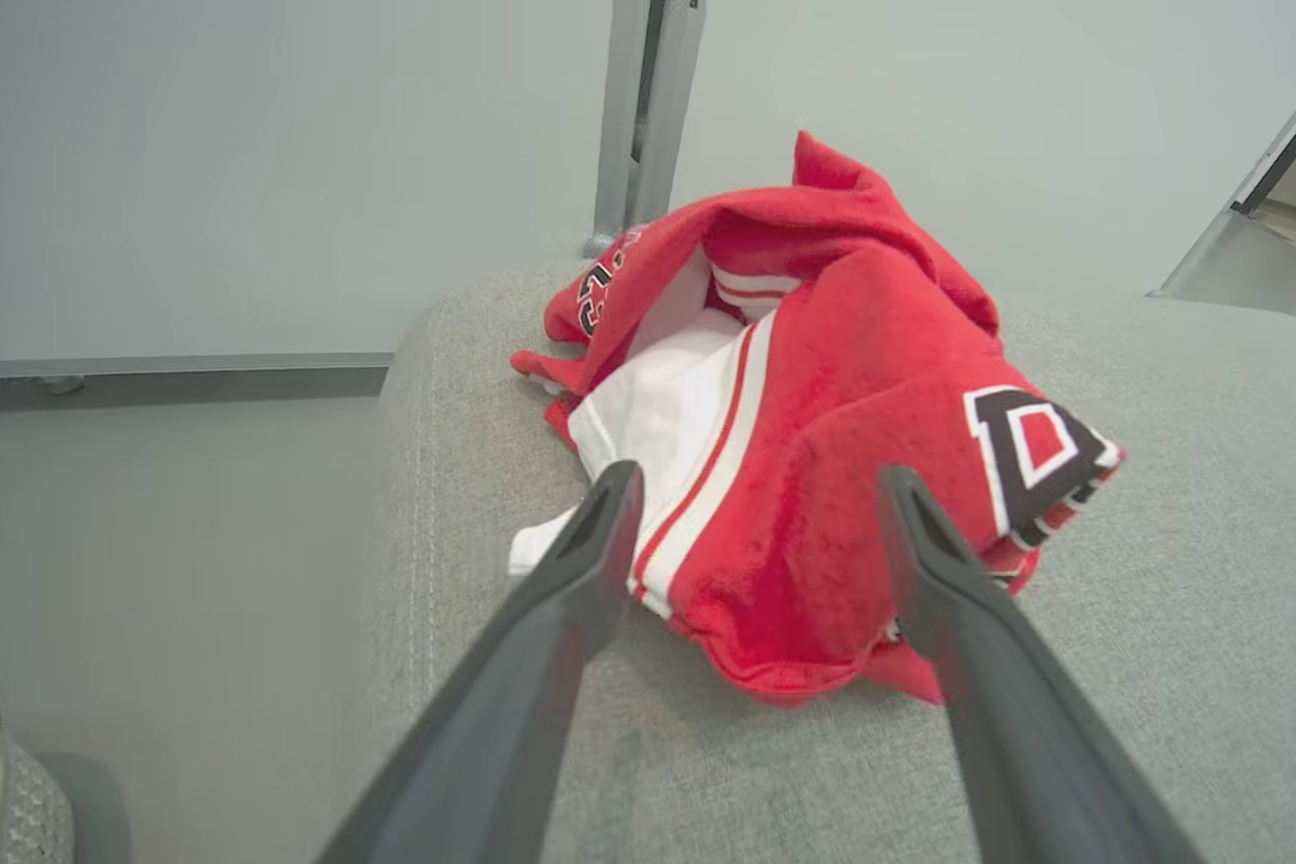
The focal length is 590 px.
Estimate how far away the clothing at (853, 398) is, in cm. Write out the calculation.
Actual span ~ 13.8 cm
Edge pixels: (636, 598), (978, 285)
Apparent span = sqrt((978 - 636)**2 + (598 - 285)**2) = 464 px
Distance from the camera = focal length * actual span / apparent span = 590 * 13.8 / 464 = 17.5 cm
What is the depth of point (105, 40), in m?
0.40
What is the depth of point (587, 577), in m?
0.08
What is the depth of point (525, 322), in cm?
32.6
